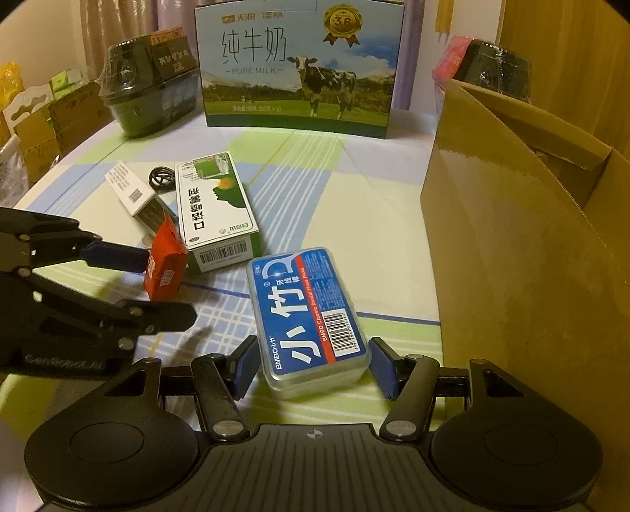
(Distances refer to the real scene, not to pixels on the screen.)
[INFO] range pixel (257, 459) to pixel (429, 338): 16 centimeters
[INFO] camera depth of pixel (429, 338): 18 centimeters
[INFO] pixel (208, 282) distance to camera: 21 centimeters
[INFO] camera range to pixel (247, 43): 29 centimeters
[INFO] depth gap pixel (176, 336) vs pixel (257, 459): 13 centimeters
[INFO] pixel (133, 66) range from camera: 29 centimeters
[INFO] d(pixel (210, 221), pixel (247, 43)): 28 centimeters
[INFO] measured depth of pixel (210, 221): 20 centimeters
